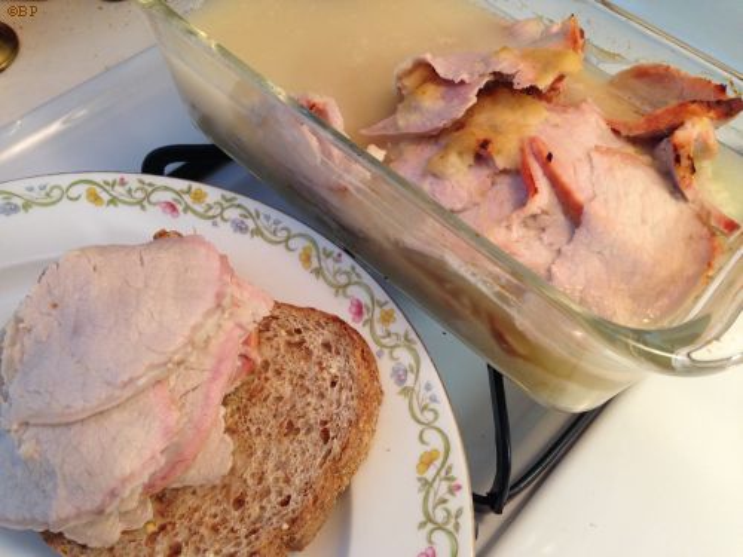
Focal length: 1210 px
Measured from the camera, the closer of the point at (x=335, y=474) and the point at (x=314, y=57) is the point at (x=335, y=474).
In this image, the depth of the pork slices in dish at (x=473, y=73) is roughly 0.472 m.
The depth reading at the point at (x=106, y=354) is 0.414 m.
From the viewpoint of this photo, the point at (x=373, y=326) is 0.459 m away.
